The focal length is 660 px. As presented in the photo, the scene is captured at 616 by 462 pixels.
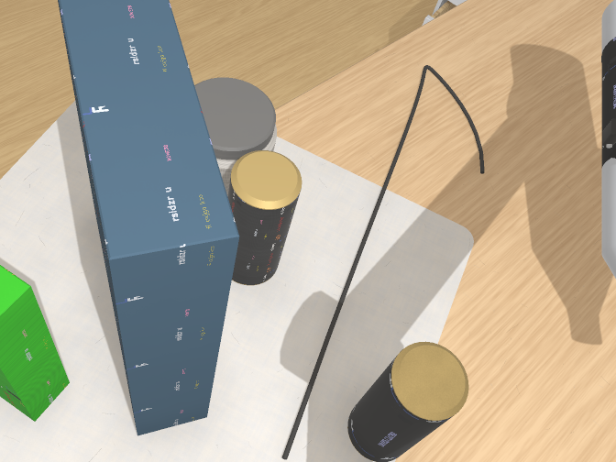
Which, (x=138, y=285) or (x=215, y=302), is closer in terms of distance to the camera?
(x=138, y=285)

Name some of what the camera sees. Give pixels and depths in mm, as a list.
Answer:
- can (262, 212): 480 mm

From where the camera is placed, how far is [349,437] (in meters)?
0.53

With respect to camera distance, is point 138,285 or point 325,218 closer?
point 138,285

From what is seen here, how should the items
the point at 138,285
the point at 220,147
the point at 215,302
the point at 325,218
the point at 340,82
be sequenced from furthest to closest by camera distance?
the point at 340,82 > the point at 325,218 > the point at 220,147 > the point at 215,302 > the point at 138,285

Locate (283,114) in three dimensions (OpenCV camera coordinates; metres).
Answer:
(-0.026, -0.123, 0.696)

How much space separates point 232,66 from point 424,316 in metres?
1.30

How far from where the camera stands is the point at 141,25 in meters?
0.33

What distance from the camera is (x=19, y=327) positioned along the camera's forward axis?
1.274 ft

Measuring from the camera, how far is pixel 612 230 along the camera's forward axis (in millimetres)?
529

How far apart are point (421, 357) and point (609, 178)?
0.813 feet

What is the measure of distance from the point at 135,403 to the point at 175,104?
0.22 meters

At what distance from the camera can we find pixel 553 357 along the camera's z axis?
60.5 cm

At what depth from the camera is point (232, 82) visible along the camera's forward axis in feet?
1.75

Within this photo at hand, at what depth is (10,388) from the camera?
1.429ft

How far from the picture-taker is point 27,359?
42.3 centimetres

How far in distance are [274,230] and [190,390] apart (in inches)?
5.29

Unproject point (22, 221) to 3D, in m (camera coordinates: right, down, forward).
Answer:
(-0.248, -0.008, 0.580)
